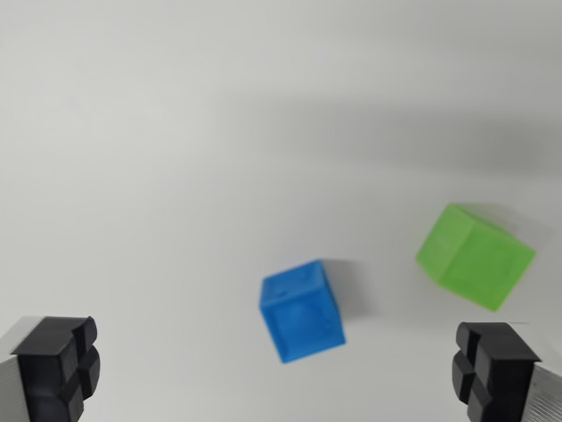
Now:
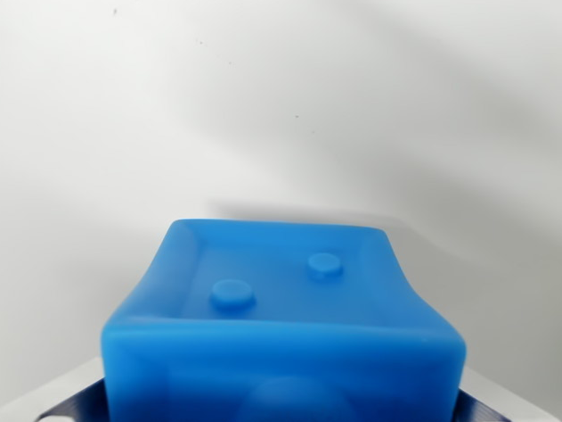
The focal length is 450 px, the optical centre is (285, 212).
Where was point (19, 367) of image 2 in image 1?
[229, 358]
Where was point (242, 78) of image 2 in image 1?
[263, 237]
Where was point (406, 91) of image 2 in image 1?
[314, 220]
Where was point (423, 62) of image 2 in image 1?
[315, 210]
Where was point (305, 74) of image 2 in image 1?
[281, 228]
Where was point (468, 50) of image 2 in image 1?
[326, 201]
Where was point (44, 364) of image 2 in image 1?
[237, 354]
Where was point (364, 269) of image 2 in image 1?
[314, 284]
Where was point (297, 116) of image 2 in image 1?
[284, 241]
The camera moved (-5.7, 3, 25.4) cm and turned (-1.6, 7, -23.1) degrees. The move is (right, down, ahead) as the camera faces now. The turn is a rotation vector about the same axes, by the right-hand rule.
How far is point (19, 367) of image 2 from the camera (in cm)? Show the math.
Match in image 1: (229, 358)
Lens distortion: small
With the camera's turn undone = (229, 358) rotated by (1.6, -7, 23.1) degrees = (122, 303)
Shift in x = 122 - 19 = 103 px
Pixels from centre = 122 - 285 = -163 px
Depth = (focal length * move right - pixels from centre * move ahead) / shift = (450 * (-5.7) - (-163) * 25.4) / 103 = (-2565 - (-4140.2)) / 103 = 1575.2 / 103 = 15.3 cm
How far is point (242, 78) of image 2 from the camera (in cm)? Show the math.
Match in image 1: (263, 237)
Lens distortion: small
With the camera's turn undone = (263, 237) rotated by (1.6, -7, 23.1) degrees = (203, 203)
Shift in y = 203 - 78 = 125 px
Pixels from centre = 203 - 212 = -9 px
Depth = (focal length * move down - pixels from centre * move ahead) / shift = (450 * 3 - (-9) * 25.4) / 125 = (1350 - (-228.6)) / 125 = 1578.6 / 125 = 12.6 cm
